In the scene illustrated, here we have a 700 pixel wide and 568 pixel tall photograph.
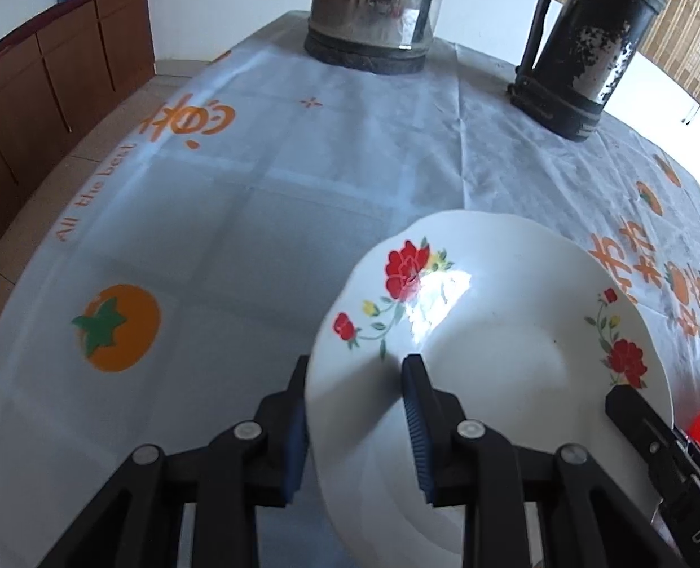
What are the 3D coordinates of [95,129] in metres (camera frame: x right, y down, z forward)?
(-1.462, -0.869, 1.419)

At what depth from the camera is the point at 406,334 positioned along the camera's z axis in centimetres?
13.2

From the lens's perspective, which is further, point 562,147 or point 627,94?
point 627,94

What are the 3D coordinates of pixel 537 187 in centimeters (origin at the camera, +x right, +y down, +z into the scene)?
(17.3, -8.9, 27.6)

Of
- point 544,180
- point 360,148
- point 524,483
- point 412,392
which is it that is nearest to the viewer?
point 524,483

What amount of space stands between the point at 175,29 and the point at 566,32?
2184mm

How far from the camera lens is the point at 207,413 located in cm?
14.9

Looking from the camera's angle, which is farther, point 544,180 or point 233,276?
point 544,180

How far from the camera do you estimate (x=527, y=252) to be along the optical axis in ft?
0.493

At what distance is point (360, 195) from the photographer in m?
0.234

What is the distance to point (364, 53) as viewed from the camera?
1.073ft

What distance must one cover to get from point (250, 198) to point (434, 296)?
14.2cm

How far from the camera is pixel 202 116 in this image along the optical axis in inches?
10.31

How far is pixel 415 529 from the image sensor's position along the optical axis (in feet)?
0.322

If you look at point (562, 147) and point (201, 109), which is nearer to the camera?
point (201, 109)

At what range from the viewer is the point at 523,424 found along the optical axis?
13.6 centimetres

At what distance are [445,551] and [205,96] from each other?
1.242 feet

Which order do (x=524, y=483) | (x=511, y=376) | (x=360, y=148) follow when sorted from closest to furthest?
(x=524, y=483)
(x=511, y=376)
(x=360, y=148)

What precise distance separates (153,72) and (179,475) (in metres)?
2.526

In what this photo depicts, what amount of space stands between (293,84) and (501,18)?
1481 mm

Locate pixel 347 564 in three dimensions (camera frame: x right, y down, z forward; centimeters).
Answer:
(-0.3, 13.0, 12.1)

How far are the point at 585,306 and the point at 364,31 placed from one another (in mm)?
353

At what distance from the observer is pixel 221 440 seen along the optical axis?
73 mm
